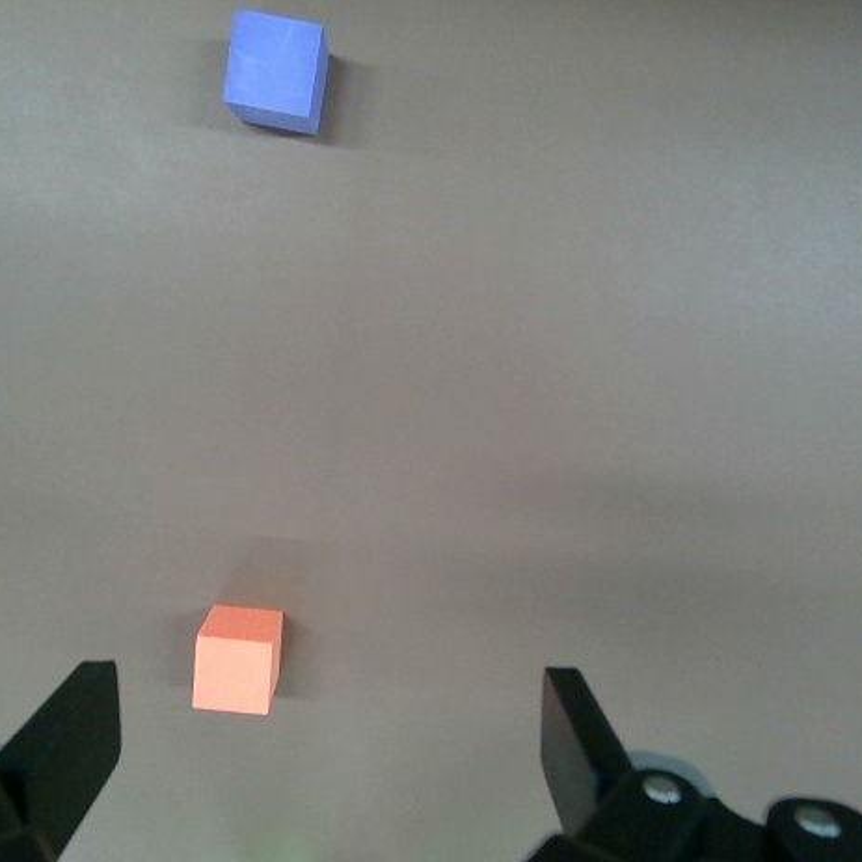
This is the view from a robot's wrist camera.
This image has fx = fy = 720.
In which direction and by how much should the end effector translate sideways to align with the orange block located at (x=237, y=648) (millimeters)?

Just about 102 mm left.

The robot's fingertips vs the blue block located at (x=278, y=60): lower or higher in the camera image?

In the camera image, the robot's fingertips appear lower than the blue block located at (x=278, y=60).

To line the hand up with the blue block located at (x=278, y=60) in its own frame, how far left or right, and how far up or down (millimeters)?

Move the gripper 58 mm left and 263 mm up.

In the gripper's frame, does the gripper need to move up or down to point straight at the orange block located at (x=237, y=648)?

You'd move down.

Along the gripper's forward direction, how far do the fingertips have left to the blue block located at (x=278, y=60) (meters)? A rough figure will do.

About 0.35 m.

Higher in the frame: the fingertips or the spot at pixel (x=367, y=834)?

The fingertips are higher in the frame.

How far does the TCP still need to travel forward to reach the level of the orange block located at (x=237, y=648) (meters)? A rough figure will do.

Roughly 0.39 m ahead of the tips.

